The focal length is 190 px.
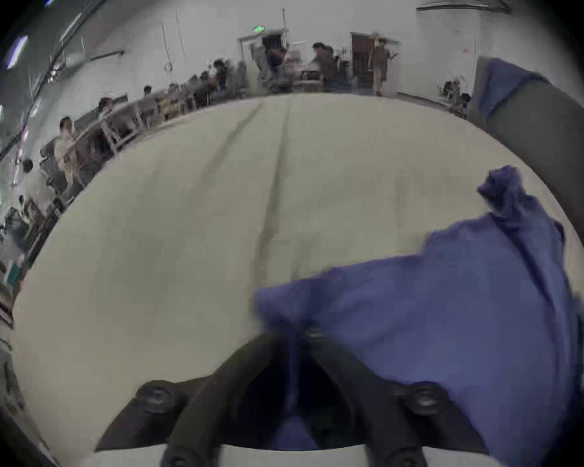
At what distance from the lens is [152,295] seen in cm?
13.1

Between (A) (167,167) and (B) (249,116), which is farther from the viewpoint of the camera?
(B) (249,116)

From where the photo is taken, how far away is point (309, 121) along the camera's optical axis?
380 millimetres

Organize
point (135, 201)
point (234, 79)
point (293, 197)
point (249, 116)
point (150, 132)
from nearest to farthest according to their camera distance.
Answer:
point (293, 197) → point (135, 201) → point (249, 116) → point (150, 132) → point (234, 79)

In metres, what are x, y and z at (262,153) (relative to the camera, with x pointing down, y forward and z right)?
(-0.126, 0.276, -0.046)

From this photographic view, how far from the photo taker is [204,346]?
4.15 inches

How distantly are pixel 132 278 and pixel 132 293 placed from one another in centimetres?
2.0

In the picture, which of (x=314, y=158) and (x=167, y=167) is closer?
(x=314, y=158)

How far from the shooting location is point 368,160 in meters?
0.246

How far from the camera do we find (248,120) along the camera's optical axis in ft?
1.426

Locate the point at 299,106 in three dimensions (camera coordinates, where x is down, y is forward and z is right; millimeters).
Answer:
(-405, 509, 24)

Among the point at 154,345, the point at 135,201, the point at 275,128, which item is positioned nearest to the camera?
the point at 154,345

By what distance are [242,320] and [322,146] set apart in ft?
0.900

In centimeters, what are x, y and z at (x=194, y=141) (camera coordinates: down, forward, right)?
(-22.6, 37.8, -23.4)

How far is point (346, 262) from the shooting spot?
14.4 cm

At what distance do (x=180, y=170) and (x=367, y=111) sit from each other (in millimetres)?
544

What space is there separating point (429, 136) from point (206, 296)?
54.8cm

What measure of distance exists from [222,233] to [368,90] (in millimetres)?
6971

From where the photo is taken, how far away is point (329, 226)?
16.8cm

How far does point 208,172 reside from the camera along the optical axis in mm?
255

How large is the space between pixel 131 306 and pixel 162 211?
0.426 feet

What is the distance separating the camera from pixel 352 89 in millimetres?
4294

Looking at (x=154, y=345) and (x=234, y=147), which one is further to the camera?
(x=234, y=147)
